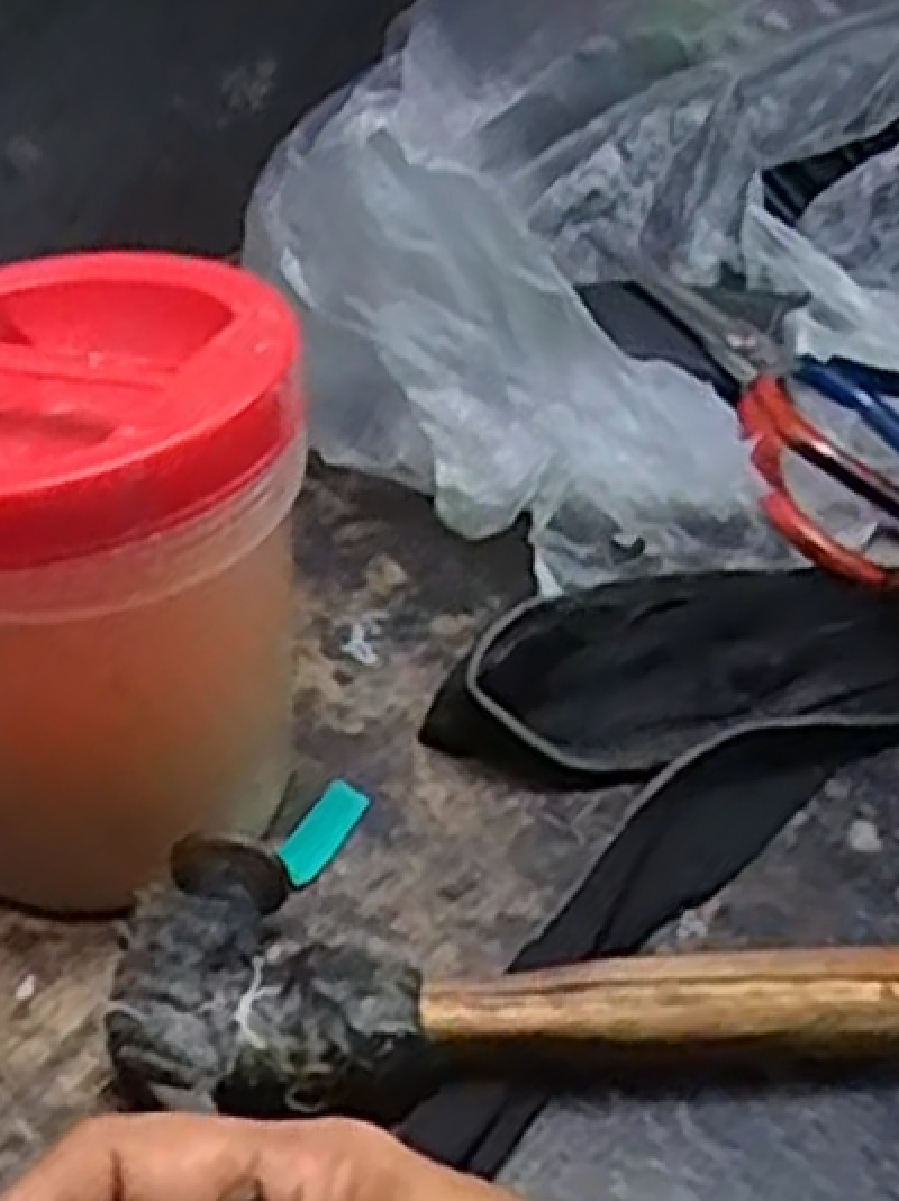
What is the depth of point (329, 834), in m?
0.46
